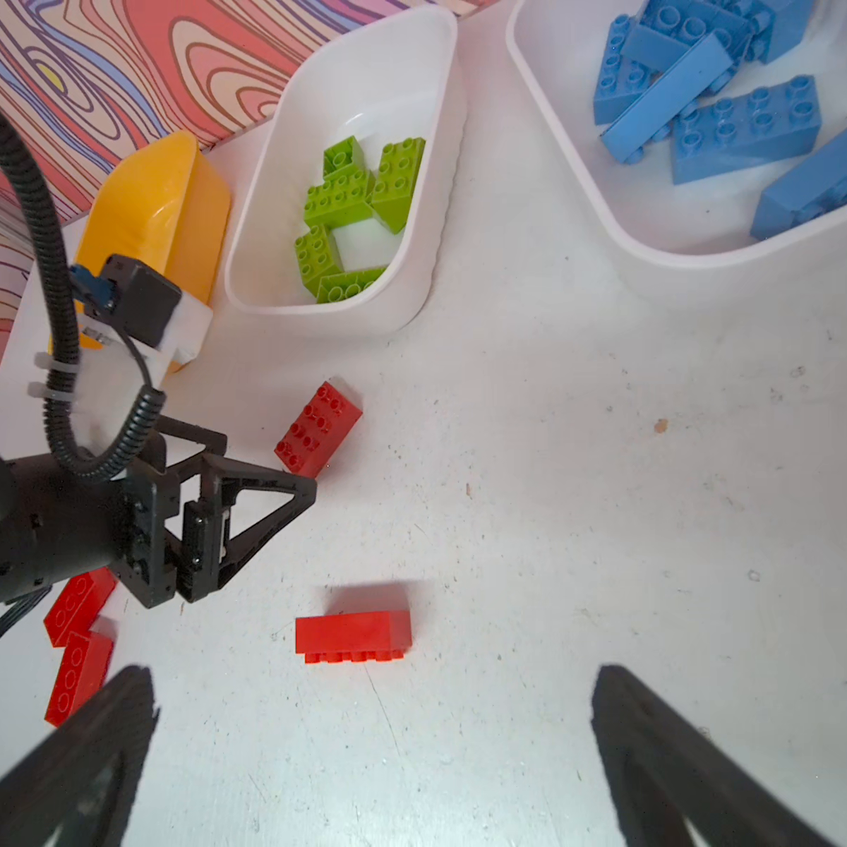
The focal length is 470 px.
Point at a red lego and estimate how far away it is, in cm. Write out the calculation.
Pixel: (363, 637)
Endpoints: (296, 642), (410, 634)
Size in the image = √((410 − 296)² + (642 − 634)²) = 114 px
Actual size ≈ 6.9 cm
Depth = focal length × actual size / size in the image = 470 × 6.9 / 114 = 28.4 cm
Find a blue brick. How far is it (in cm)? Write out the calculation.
Pixel: (763, 128)
Endpoints: (736, 98), (752, 166)
Size in the image = √((752 − 736)² + (166 − 98)²) = 70 px
Actual size ≈ 3.7 cm
Depth = focal length × actual size / size in the image = 470 × 3.7 / 70 = 24.8 cm
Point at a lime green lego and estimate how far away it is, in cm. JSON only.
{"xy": [401, 160], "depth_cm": 34.2}
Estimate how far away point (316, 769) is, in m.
0.288
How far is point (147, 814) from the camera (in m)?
0.335
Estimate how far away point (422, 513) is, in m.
0.305
